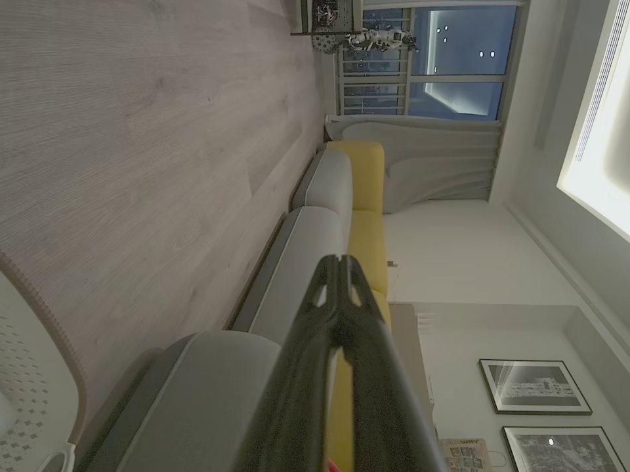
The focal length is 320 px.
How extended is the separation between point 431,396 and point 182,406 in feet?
6.22

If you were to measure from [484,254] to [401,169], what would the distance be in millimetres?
1361

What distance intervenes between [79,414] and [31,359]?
90mm

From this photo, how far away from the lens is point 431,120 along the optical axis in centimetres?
362.5

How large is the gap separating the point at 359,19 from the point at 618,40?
233.8cm

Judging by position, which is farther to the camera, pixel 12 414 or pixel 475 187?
pixel 475 187

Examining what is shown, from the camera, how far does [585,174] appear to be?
2763 millimetres

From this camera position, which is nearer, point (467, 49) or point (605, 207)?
point (605, 207)

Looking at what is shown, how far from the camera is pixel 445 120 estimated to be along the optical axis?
3.63 meters

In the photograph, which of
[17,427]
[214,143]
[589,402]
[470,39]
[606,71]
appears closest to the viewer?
[17,427]

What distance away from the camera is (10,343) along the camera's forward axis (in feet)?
1.25

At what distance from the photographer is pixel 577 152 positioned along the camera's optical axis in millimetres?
2740

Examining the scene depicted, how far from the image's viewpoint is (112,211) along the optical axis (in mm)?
663

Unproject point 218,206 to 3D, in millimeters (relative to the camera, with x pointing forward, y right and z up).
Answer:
(1114, -324, 100)

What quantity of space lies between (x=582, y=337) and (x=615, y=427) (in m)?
0.66

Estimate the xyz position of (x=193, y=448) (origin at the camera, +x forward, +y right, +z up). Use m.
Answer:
(0.542, -0.196, -0.345)

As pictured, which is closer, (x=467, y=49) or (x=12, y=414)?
(x=12, y=414)

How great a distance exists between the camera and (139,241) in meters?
0.74

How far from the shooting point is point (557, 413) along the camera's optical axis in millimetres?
1893

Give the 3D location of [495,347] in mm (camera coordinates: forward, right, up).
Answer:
(2351, 1385, -865)

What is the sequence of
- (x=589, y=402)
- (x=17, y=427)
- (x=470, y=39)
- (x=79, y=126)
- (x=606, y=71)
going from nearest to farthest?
(x=17, y=427)
(x=79, y=126)
(x=589, y=402)
(x=606, y=71)
(x=470, y=39)

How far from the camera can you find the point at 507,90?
11.243 feet

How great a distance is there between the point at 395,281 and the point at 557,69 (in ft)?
9.62
